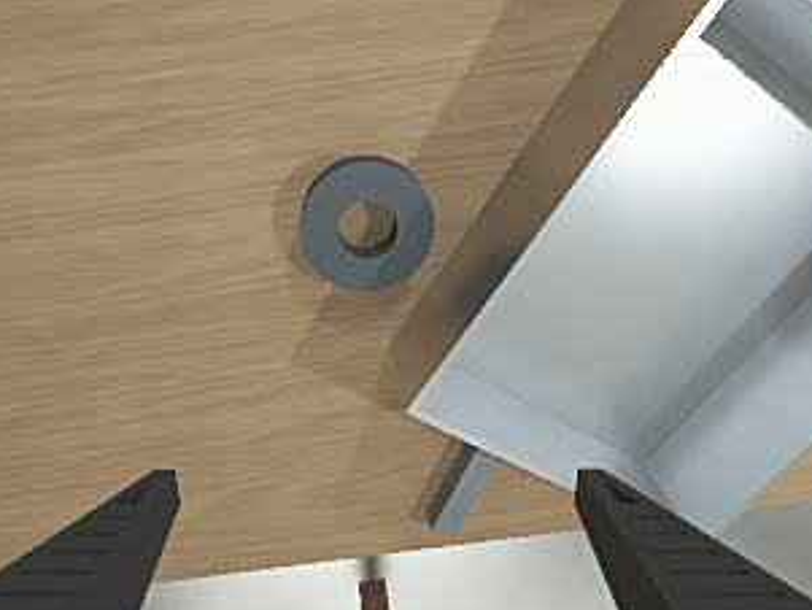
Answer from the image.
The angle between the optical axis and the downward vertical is 26 degrees.
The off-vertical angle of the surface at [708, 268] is 90 degrees.
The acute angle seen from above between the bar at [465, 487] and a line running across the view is 67 degrees.
